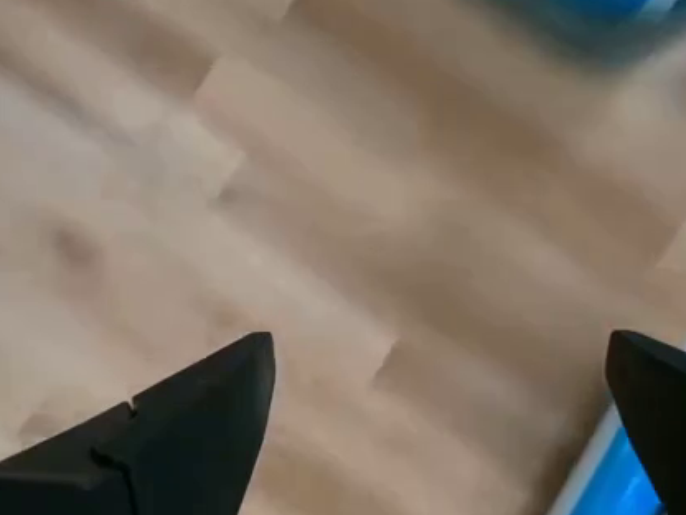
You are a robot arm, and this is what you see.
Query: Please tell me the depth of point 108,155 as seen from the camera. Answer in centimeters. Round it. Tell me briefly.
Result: The camera depth at point 108,155 is 36 centimetres.
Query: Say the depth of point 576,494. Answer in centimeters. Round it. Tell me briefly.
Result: Along the camera's viewing axis, point 576,494 is 29 centimetres out.
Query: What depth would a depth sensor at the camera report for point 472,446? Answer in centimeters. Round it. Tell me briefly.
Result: Looking through the camera, point 472,446 is about 33 centimetres away.
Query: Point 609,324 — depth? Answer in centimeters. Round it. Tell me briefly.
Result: The distance between the lens and point 609,324 is 32 centimetres.
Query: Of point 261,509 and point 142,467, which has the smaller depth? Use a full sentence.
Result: Checking point 261,509 against point 142,467, the one with less depth is point 142,467.
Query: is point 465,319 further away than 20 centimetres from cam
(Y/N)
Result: Y
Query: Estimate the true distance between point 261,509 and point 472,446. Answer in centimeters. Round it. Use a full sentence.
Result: In the real scene, point 261,509 and point 472,446 are separated by 14 centimetres, point to point.
